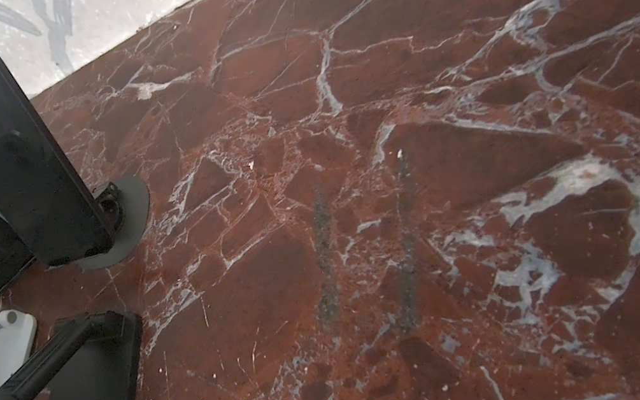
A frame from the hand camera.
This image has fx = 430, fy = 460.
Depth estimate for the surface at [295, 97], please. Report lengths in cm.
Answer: It's roughly 34.2cm from the lens.
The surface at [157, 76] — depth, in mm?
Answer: Looks like 410mm.
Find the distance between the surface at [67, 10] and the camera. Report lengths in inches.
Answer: About 17.9in from the camera.
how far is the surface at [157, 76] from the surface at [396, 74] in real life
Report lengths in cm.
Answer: They're about 23.0cm apart.
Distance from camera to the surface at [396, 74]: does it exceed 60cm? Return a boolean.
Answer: False
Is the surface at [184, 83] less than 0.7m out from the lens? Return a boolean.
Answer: True
